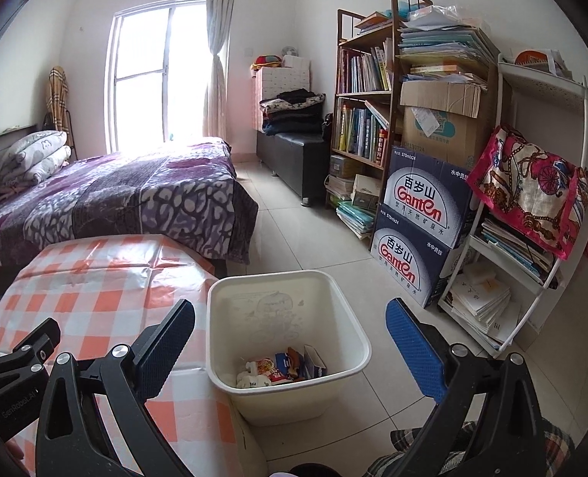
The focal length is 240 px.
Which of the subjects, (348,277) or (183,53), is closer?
(348,277)

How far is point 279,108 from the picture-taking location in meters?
1.655

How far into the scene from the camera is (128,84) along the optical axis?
1.730 m

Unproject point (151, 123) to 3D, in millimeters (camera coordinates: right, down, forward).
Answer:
(-1599, -1293, 2079)

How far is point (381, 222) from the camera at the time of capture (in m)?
0.881

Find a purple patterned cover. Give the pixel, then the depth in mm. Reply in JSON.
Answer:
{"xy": [115, 201], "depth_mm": 532}

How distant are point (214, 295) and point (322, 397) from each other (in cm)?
24.6

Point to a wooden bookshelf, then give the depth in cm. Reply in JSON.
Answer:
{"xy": [362, 117], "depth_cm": 97.5}

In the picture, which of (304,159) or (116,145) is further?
(116,145)

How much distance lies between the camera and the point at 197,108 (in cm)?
214.4

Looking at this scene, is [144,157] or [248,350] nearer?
[248,350]

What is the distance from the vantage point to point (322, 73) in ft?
5.420

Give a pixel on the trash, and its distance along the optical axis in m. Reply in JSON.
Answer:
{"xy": [282, 367], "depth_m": 0.477}

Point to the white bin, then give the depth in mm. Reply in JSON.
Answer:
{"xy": [288, 327], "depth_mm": 493}

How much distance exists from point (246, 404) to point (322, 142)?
4.050ft

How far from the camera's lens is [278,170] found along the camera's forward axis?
1728 millimetres

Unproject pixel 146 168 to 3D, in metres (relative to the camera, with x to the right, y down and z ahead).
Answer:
(-0.588, -0.277, 0.781)

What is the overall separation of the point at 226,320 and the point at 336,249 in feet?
2.225

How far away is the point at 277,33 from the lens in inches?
74.18

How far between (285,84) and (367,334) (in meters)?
2.065

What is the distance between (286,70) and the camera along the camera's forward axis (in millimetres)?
1743
